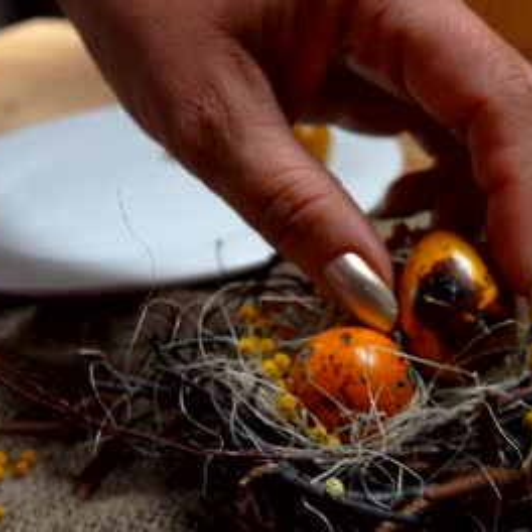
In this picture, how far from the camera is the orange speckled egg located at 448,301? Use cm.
35.3cm from the camera.
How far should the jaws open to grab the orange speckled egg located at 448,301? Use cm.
Looks like 2.4cm.
